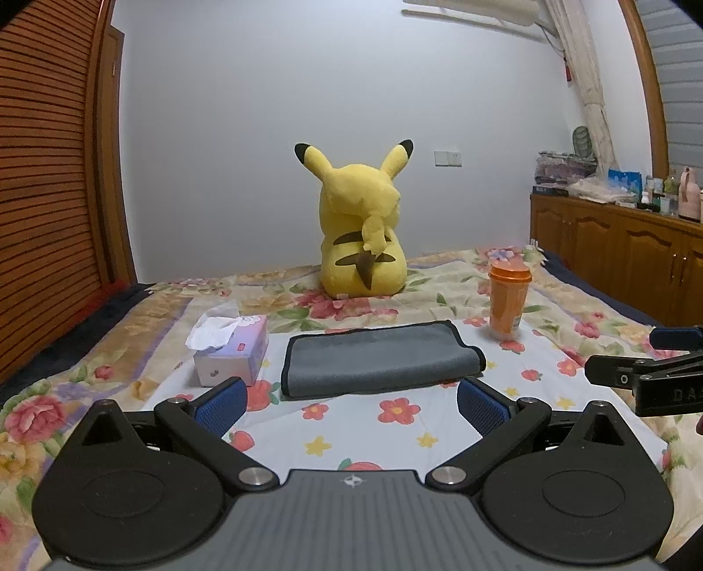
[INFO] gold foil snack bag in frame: No.
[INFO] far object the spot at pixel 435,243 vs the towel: spot at pixel 435,243
